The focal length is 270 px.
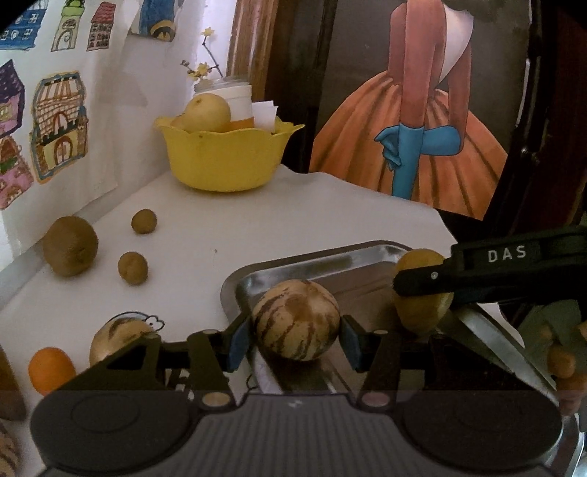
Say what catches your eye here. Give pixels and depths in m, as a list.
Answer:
- kiwi (69,246): 0.173 m
- round striped melon (295,319): 0.134 m
- steel tray (315,258): 0.247 m
- pear (418,319): 0.180 m
- yellow bowl (223,161): 0.316 m

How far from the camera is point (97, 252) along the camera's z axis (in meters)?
0.205

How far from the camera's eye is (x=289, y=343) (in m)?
0.134

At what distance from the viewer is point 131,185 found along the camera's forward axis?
326 mm

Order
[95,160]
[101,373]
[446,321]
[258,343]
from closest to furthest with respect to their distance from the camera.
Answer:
[101,373]
[258,343]
[446,321]
[95,160]

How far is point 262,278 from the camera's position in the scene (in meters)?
0.223

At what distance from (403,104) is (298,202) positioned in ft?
1.527

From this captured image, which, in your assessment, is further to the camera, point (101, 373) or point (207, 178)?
point (207, 178)

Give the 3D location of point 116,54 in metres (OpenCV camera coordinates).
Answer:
(-0.211, -0.237, 0.201)

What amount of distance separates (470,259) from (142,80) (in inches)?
16.31

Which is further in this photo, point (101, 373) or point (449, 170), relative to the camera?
point (449, 170)

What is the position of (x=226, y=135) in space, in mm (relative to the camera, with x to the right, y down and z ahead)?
(-78, -135, 282)

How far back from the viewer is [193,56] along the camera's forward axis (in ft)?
1.139

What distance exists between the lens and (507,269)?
0.332 feet

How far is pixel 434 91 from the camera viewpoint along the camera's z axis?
55.3 centimetres

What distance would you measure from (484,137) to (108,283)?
35.17 inches

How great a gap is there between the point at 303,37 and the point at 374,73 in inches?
7.84

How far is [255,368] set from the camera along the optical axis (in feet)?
0.481
